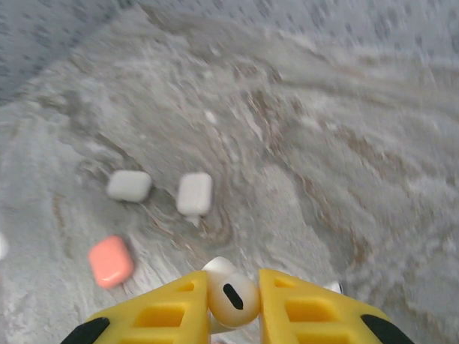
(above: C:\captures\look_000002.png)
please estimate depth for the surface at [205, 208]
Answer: Estimated at 14.3 inches.
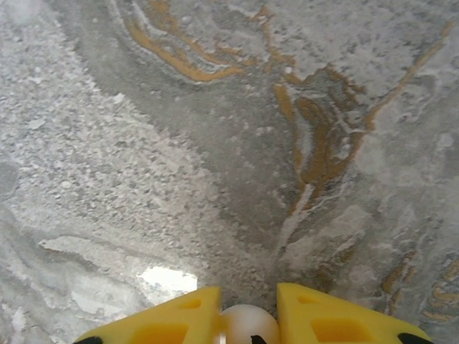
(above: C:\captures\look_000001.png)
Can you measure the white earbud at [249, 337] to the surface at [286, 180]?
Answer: Around 1.6 inches, point to point.
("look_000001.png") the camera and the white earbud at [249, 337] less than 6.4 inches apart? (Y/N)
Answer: Y
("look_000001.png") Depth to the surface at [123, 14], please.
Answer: The depth is 3.6 inches.
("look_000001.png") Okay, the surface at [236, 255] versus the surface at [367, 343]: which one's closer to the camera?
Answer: Going with the surface at [367, 343].
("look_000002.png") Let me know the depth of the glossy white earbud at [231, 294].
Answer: It's about 3.3 inches away.
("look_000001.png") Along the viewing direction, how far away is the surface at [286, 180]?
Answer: That's 3.4 inches.
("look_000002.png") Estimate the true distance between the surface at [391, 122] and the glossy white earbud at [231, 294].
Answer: About 16.2 inches.
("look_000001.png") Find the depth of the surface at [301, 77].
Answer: 3.2 inches or so.
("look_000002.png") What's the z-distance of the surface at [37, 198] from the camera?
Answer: Depth: 17.3 inches.
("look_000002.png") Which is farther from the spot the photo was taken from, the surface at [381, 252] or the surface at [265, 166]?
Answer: Looks like the surface at [265, 166].
